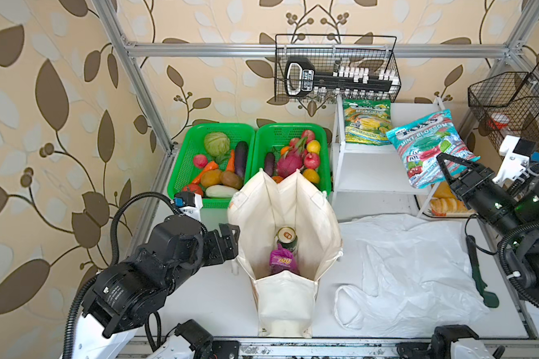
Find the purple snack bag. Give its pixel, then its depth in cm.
(280, 259), 78.3 cm
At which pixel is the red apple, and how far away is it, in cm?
(312, 160), 108.4 cm
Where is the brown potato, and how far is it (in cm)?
(229, 179), 103.5 cm
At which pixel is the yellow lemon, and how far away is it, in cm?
(313, 146), 111.4 cm
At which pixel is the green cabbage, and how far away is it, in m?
(217, 143), 1.130 m
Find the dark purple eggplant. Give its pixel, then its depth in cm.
(241, 149), 116.3 cm
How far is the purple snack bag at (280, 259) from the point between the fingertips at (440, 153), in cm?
45.9
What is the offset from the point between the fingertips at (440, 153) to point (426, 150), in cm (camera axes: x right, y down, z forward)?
-2.1, -0.7, 1.6
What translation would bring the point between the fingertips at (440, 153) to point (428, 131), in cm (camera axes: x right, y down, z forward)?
-0.8, -4.6, 3.4
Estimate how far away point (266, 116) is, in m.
1.131
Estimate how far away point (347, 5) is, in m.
0.847
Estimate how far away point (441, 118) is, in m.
0.625
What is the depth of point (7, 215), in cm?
57.3
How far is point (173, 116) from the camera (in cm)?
115.4
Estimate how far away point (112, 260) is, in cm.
46.8
